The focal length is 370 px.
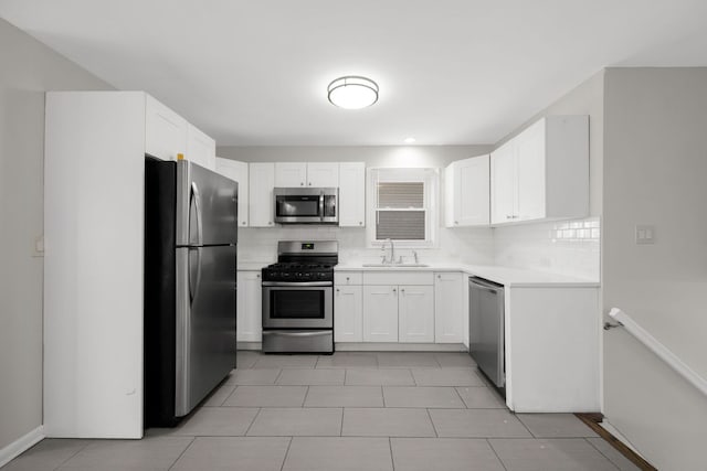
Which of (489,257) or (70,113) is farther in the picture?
(489,257)

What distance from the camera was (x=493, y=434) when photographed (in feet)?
7.66

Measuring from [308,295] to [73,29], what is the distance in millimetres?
2823

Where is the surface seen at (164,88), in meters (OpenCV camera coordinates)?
(-1.51, -1.17, 2.94)

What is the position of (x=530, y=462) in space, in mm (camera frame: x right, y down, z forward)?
(983, 1262, 2041)

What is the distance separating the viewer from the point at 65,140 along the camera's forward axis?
224 cm

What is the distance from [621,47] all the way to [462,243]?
2655 millimetres

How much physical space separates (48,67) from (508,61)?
116 inches

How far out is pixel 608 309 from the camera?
253 cm

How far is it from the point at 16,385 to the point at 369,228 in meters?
3.44

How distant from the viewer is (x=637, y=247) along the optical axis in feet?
8.27

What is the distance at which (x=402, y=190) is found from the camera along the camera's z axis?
466 cm

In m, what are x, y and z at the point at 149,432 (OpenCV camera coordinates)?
(-1.29, 1.25, 2.33)

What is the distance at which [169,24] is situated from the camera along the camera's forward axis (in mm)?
2066

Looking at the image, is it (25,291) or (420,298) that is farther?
(420,298)

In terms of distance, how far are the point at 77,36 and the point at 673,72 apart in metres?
3.87

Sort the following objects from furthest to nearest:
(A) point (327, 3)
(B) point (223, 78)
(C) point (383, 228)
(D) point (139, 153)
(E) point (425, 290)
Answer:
(C) point (383, 228), (E) point (425, 290), (B) point (223, 78), (D) point (139, 153), (A) point (327, 3)

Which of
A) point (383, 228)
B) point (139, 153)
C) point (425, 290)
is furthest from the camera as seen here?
point (383, 228)

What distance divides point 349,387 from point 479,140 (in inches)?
124

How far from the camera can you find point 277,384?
313 centimetres

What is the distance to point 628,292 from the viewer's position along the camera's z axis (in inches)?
99.3

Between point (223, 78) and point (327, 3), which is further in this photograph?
point (223, 78)

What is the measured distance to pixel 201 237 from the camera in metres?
2.52
